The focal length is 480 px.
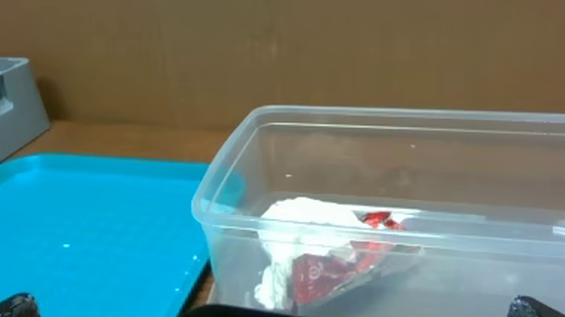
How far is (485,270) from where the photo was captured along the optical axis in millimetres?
264

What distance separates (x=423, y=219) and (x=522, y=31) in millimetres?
256

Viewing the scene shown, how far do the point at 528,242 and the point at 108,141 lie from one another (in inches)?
21.43

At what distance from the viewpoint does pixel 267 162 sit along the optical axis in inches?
17.45

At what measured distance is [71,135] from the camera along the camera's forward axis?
67.8 centimetres

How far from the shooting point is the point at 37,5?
2.133 ft

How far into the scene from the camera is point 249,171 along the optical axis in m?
0.408

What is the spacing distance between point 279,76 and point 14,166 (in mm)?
339

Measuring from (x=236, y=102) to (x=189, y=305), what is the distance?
0.346 metres

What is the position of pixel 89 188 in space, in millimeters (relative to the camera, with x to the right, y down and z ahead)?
(-212, 33, 523)

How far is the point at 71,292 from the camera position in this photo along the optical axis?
0.376 metres

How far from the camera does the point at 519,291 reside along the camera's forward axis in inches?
10.41

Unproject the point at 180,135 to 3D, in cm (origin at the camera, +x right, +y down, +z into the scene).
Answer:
(-14.1, -3.2, 66.1)

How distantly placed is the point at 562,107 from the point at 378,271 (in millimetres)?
414

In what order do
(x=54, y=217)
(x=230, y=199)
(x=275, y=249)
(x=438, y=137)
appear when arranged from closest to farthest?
(x=275, y=249)
(x=230, y=199)
(x=438, y=137)
(x=54, y=217)

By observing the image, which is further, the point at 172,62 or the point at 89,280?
the point at 172,62

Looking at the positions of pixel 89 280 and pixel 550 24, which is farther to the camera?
pixel 550 24

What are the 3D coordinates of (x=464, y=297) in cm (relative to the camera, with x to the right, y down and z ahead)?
(10.2, 7.7, 27.3)

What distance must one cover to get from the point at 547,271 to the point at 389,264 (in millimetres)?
81

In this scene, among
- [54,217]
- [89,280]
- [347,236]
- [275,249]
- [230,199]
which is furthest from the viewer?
[54,217]

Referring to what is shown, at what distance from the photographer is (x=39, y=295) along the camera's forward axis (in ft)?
1.226

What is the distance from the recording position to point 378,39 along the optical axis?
571 millimetres

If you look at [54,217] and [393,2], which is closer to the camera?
[54,217]
